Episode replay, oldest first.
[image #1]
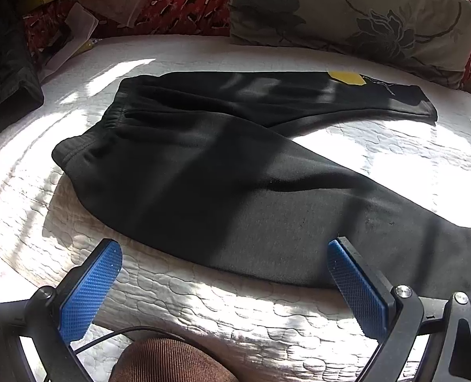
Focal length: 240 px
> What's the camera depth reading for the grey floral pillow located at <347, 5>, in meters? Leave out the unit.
0.388
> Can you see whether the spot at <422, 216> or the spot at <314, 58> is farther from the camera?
spot at <314, 58>
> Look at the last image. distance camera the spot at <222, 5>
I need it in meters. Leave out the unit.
0.522
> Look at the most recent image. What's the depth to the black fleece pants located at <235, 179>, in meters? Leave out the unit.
0.268
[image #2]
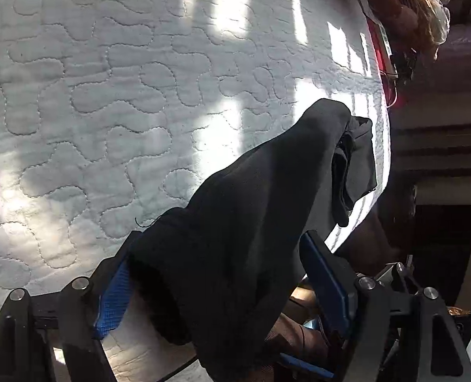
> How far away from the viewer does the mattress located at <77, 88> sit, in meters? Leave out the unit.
0.100
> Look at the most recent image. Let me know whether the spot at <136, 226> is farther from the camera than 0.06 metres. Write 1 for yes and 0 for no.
1
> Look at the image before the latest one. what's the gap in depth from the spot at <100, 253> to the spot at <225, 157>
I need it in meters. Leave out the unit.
0.195
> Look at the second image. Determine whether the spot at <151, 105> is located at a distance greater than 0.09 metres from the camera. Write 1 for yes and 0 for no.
1
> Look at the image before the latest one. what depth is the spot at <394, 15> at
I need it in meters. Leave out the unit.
0.366
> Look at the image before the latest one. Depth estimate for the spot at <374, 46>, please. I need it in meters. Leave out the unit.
0.456
